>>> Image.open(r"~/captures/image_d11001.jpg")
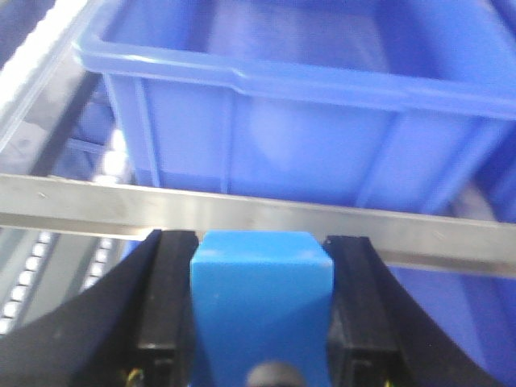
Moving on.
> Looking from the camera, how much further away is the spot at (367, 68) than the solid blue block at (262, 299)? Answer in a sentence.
The spot at (367, 68) is farther by 51.0 cm.
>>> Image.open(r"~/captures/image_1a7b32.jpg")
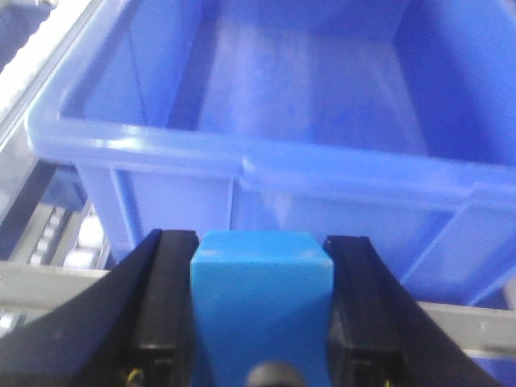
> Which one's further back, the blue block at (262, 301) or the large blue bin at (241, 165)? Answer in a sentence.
The large blue bin is further.
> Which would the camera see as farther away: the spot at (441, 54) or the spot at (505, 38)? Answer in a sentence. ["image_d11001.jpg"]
The spot at (441, 54) lies farther out.
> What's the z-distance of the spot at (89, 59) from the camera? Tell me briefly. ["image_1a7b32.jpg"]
Depth: 25.6 cm.
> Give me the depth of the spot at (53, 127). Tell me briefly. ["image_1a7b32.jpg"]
Approximately 21.3 cm.
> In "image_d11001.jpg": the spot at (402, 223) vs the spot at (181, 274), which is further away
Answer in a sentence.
It's the spot at (402, 223).
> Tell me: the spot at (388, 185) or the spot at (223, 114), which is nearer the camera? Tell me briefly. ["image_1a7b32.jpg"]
The spot at (388, 185), it seems.
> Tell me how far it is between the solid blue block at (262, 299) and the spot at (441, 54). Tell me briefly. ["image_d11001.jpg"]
45.3 cm
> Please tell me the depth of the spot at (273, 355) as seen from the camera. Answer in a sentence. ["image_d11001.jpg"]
It's 10.1 cm away.
